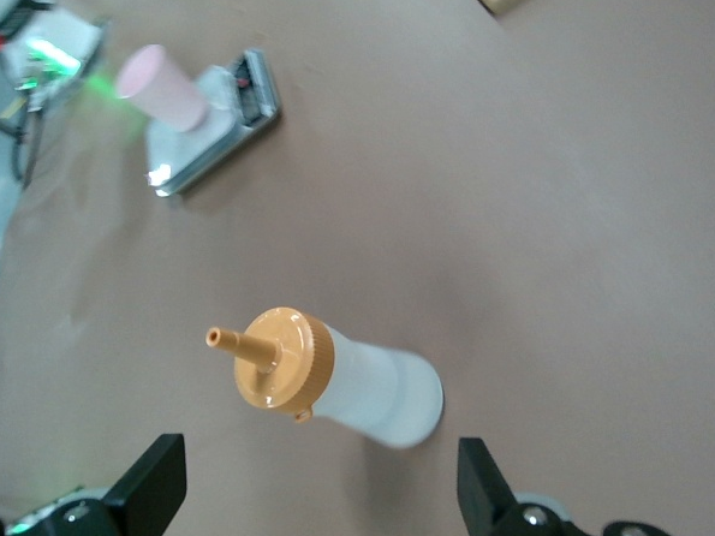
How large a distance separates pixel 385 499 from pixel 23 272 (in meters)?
0.764

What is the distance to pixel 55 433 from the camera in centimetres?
57.2

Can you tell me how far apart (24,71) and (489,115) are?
1040mm

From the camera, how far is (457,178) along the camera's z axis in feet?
1.341

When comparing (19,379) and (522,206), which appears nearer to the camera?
(522,206)

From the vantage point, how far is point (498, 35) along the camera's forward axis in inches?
17.60

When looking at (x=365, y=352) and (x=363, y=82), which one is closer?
(x=365, y=352)

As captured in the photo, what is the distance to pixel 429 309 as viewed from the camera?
0.374m

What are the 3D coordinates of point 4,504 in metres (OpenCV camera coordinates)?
(-0.443, 0.296, 0.571)

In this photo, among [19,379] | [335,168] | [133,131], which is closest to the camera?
[335,168]

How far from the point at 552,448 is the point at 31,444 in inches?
24.83

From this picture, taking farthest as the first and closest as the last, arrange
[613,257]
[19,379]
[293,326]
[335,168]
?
[19,379], [335,168], [613,257], [293,326]

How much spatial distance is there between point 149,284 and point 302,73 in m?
0.328

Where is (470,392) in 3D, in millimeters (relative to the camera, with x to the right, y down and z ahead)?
(81, 90, 333)

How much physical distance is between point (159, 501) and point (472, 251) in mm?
298

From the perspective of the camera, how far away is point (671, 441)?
0.867 ft

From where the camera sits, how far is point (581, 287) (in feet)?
1.055

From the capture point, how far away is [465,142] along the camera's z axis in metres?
0.419

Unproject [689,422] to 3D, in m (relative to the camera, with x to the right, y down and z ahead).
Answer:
(0.191, 0.089, 0.263)

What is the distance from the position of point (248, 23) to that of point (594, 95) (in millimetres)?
545

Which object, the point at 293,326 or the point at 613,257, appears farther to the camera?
the point at 613,257

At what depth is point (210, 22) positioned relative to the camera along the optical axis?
0.776 metres

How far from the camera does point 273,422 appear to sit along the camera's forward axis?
1.348 feet
